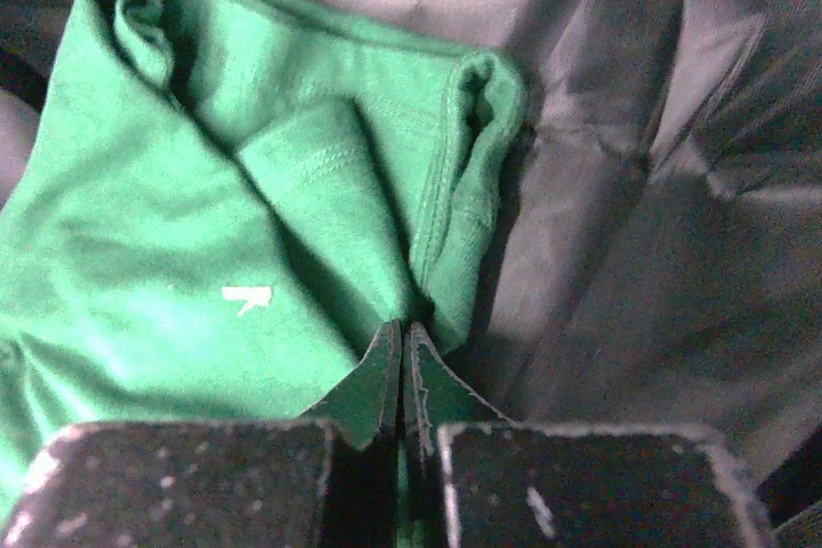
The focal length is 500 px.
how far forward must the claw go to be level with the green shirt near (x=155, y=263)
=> The green shirt near (x=155, y=263) lies ahead of the gripper tips, along the gripper axis, by 0.027 metres.
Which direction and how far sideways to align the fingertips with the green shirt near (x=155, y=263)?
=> The lateral move that lines the hand up with the green shirt near (x=155, y=263) is 0.084 metres to the left.
